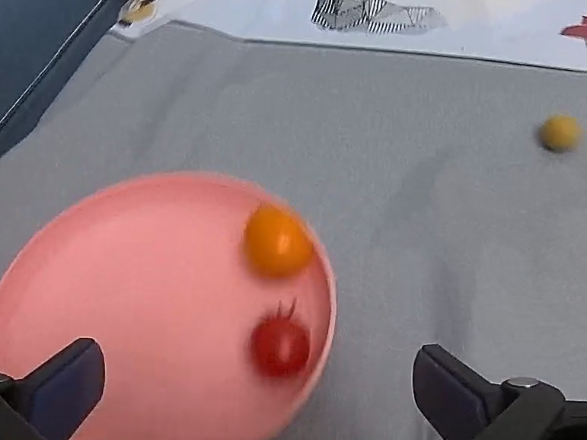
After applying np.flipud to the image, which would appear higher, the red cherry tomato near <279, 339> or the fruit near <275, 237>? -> The red cherry tomato
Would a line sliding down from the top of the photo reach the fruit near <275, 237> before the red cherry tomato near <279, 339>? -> Yes
